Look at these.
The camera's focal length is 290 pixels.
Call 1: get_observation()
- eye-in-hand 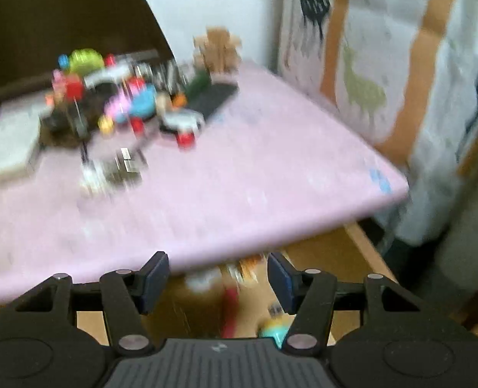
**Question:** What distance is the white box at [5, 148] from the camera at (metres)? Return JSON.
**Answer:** {"answer_m": 0.231}

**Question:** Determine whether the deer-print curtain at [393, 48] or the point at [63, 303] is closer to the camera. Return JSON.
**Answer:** {"answer": "point at [63, 303]"}

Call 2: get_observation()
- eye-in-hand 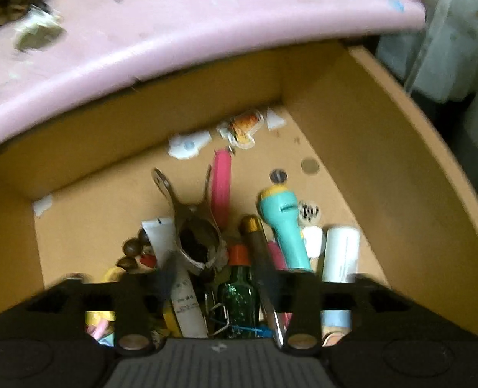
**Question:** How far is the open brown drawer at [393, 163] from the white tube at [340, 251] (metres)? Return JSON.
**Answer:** {"answer_m": 0.094}

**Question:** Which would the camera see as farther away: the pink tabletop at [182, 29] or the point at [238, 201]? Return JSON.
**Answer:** {"answer": "point at [238, 201]"}

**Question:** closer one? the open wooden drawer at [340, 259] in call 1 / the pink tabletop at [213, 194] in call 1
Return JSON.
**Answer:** {"answer": "pink tabletop"}

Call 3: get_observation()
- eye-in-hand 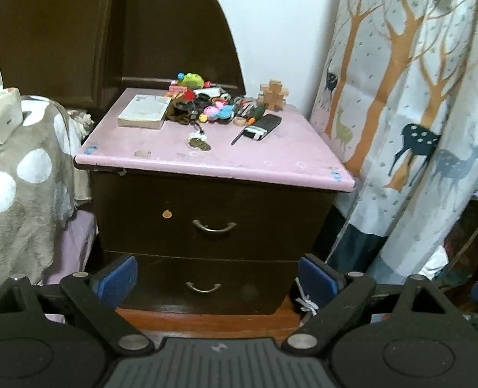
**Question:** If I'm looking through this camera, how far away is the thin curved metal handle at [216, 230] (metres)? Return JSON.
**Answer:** {"answer_m": 0.517}

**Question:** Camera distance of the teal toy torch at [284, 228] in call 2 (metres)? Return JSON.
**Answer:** {"answer_m": 0.255}

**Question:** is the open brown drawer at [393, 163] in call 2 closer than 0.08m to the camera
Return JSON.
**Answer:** {"answer": false}

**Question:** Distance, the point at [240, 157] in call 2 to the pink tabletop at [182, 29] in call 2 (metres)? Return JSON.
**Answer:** {"answer_m": 0.195}

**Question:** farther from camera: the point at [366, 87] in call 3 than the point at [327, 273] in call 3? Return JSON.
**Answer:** {"answer": true}

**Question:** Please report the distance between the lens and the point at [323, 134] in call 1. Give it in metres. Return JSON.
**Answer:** {"answer_m": 0.308}

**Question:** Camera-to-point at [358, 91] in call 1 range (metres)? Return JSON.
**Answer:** {"answer_m": 0.294}

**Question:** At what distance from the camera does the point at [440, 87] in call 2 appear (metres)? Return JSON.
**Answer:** {"answer_m": 0.233}

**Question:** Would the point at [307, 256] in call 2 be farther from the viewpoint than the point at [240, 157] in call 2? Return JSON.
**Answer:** {"answer": false}

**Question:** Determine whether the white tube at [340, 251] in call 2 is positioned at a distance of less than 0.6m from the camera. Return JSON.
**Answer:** {"answer": true}

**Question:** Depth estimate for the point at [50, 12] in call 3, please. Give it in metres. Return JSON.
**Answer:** {"answer_m": 0.430}

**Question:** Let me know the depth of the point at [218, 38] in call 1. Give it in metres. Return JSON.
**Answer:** {"answer_m": 0.394}

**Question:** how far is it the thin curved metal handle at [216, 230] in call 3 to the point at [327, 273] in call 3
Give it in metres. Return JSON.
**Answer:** {"answer_m": 0.422}

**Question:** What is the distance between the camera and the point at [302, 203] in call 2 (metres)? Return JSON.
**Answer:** {"answer_m": 0.288}

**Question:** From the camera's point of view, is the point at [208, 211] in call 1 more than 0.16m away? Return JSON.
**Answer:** {"answer": true}

